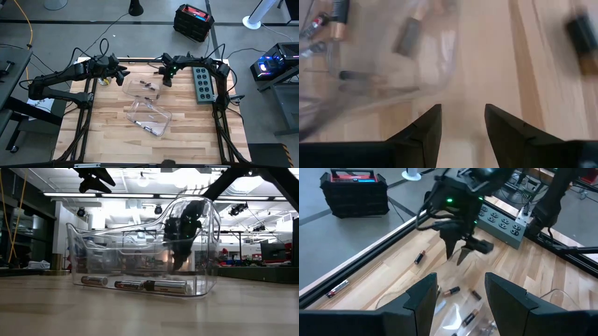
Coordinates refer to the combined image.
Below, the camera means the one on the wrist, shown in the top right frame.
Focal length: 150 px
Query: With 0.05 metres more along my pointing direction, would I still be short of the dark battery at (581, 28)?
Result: no
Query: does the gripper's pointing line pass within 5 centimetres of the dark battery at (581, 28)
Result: no
